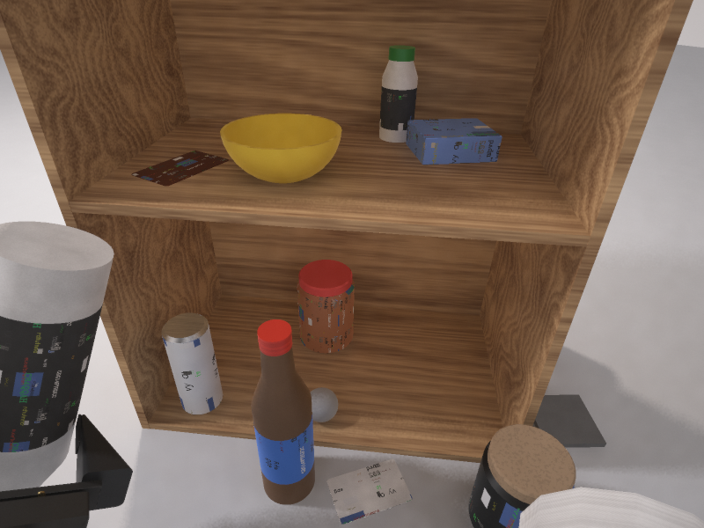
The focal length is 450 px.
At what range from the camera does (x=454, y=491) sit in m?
0.52

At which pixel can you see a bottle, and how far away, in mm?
(282, 418), 423 mm

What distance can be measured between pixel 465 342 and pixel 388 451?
23.2cm

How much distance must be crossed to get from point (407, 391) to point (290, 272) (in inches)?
10.91

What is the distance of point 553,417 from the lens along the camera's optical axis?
0.60 metres

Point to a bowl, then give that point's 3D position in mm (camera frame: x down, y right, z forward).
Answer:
[282, 136], at (-140, -77, 494)

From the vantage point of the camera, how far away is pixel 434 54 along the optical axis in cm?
55.3

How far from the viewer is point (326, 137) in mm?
475

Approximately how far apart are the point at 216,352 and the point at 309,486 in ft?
0.86

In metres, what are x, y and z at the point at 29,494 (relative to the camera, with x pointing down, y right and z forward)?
(0.149, -0.209, 0.291)

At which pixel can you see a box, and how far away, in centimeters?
(452,141), 48.4 centimeters

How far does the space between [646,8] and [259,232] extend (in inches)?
21.90

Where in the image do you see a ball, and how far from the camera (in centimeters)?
[323, 404], 55.6 centimeters

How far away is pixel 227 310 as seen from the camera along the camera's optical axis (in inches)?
30.08

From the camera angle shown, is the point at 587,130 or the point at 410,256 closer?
the point at 587,130

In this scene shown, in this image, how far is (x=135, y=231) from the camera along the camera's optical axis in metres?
0.51

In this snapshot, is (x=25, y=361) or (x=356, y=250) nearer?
(x=25, y=361)

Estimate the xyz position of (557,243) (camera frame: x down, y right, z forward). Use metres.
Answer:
(-0.017, 0.171, 0.375)

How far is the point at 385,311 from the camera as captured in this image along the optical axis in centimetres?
76.8

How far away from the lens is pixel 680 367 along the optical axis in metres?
0.69

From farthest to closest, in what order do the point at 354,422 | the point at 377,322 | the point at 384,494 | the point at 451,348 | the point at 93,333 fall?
the point at 377,322 → the point at 451,348 → the point at 354,422 → the point at 384,494 → the point at 93,333
